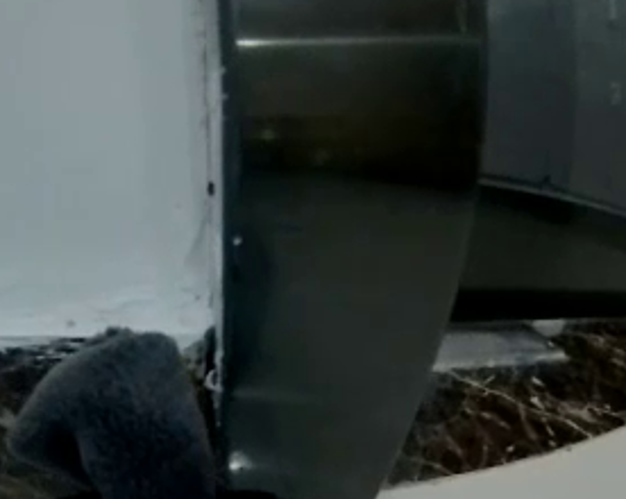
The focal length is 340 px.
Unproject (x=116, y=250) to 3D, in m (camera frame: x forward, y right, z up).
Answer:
(0.098, -0.061, 0.002)

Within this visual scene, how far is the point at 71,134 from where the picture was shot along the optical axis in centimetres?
8.4

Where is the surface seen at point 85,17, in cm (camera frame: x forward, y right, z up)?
(7.8, -5.8, 7.2)

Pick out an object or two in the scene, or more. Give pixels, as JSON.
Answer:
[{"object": "cloth", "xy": [121, 418]}]

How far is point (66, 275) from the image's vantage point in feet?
0.30

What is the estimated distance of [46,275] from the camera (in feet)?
0.30

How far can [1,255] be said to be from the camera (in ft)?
0.27

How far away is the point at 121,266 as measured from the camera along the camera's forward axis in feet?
0.33

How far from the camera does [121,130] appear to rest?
0.09 meters

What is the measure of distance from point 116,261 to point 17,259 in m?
0.04

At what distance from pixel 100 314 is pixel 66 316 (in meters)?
0.01

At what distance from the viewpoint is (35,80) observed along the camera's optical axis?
0.08 meters

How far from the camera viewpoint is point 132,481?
2.39 inches

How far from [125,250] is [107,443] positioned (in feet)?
0.20
